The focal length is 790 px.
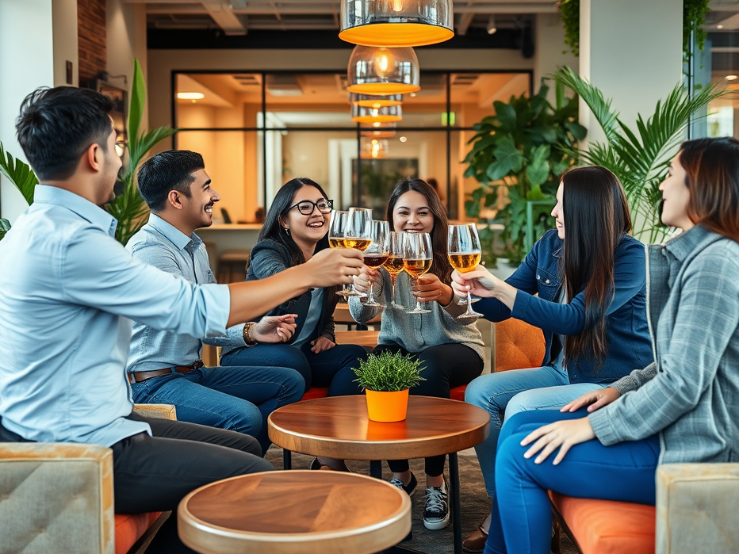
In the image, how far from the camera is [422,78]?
37.7ft

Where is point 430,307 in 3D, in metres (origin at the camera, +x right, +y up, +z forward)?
(0.25, -0.12, 3.21)

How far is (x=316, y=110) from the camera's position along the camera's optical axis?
40.6ft

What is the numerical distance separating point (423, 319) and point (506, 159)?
3764 millimetres

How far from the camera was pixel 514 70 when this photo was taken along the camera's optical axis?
10.8 metres

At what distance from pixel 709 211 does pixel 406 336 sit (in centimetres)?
164

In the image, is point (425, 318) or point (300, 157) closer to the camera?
point (425, 318)

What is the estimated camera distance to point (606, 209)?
2.45 m

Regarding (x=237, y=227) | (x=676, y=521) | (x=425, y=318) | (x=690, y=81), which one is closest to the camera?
(x=676, y=521)

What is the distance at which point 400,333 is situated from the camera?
10.6 feet

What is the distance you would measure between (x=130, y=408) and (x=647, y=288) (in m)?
1.25

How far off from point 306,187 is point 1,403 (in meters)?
1.80

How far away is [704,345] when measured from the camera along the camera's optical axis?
1.63m

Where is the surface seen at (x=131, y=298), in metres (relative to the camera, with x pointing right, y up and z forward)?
(-0.50, -0.04, 1.67)

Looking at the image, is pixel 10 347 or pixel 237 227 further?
pixel 237 227

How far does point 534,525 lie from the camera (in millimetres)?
1845

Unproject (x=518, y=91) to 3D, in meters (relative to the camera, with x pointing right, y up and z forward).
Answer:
(2.16, 2.68, 11.40)

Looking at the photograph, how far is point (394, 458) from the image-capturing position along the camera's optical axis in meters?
1.97

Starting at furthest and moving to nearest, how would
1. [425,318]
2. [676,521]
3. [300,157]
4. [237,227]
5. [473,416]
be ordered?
[300,157] → [237,227] → [425,318] → [473,416] → [676,521]

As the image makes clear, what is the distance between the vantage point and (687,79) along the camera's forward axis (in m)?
6.25

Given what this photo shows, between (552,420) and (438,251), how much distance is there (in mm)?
1295

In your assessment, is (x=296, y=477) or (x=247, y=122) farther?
(x=247, y=122)

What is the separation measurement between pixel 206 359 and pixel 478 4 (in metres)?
6.12
